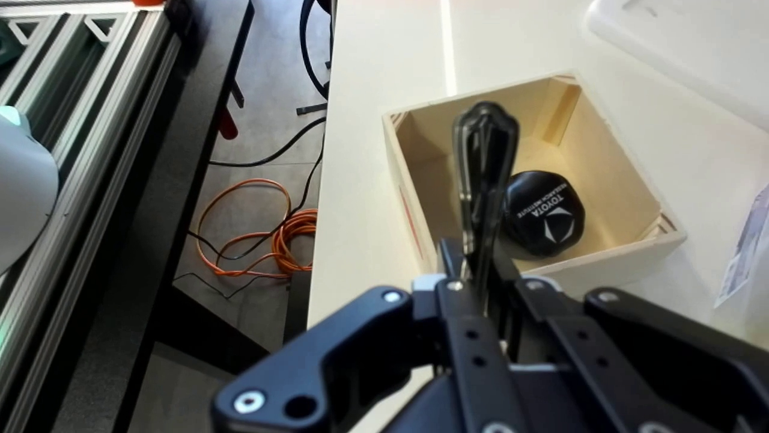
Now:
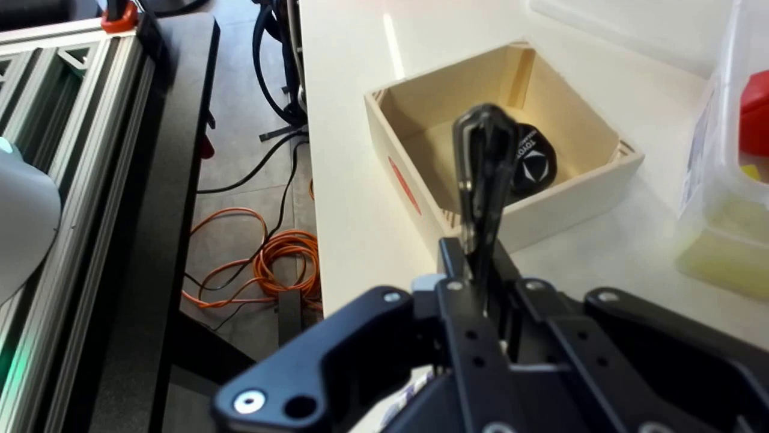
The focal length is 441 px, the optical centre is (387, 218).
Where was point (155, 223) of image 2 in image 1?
[153, 216]
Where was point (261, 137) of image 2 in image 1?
[297, 110]
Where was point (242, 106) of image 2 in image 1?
[284, 76]
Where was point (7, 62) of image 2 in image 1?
[34, 24]
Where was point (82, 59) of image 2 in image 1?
[107, 30]
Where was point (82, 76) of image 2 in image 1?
[104, 47]
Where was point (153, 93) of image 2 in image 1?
[174, 73]
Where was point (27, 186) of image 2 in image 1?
[24, 166]
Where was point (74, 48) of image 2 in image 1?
[100, 17]
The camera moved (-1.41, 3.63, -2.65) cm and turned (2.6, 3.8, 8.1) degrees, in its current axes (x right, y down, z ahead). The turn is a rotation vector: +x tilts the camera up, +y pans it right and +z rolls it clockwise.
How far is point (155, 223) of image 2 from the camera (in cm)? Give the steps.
Match in image 1: (153, 216)
Lens distortion: small
Without the rotation = (153, 216) rotated by (-2.6, -3.8, -8.1) degrees = (117, 273)
Parallax in y = 273 - 223 = 50 px
Pixels from centre = 273 - 218 = 55 px
Depth = (focal length · move down - pixels from centre · move ahead) / parallax = (441 · 3.63 - 55 · (-2.65)) / 50 = (1600.83 - (-145.75)) / 50 = 1746.58 / 50 = 34.9 cm
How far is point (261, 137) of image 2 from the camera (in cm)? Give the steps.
Match in image 1: (297, 110)
Lens distortion: small
Without the rotation = (297, 110) rotated by (-2.6, -3.8, -8.1) degrees = (254, 145)
Parallax in y = 145 - 137 = 8 px, too small to triangulate
Estimated depth ≈ 154.5 cm
